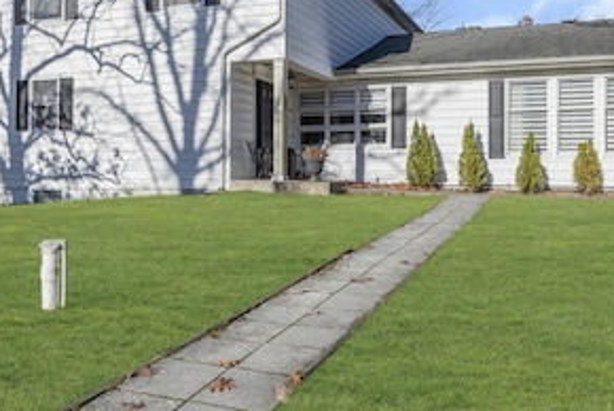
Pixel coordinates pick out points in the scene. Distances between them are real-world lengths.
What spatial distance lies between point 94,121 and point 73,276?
34.6ft

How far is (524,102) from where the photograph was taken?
14.7 meters

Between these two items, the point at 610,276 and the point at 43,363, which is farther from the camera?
the point at 610,276

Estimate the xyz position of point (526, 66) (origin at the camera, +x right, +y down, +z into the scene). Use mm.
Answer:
(5220, -3301, 14366)

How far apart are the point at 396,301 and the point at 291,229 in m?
3.72

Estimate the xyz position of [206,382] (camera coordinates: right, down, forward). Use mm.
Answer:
(-554, 991, 3616)

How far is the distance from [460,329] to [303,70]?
11516mm

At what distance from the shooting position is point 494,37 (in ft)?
55.6

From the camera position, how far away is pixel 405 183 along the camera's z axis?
15.6 metres

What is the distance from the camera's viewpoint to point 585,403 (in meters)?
3.01

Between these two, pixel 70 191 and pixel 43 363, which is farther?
pixel 70 191

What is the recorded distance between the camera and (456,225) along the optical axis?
9035 millimetres

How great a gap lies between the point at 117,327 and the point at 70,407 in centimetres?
135

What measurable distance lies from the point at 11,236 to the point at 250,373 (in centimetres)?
605

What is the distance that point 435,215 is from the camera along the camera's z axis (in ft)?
33.5

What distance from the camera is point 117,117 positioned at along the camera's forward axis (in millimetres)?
15601

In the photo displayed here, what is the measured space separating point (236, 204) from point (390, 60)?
276 inches

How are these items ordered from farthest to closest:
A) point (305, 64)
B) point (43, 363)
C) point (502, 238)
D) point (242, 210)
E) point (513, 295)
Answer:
point (305, 64) > point (242, 210) > point (502, 238) > point (513, 295) > point (43, 363)

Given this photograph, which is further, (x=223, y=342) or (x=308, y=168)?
(x=308, y=168)

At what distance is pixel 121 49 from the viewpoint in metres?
15.3

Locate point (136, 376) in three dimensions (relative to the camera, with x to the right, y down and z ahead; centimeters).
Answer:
(-96, 97, 370)

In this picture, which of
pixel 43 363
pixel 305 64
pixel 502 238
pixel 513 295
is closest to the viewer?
pixel 43 363

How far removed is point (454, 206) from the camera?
11.3m
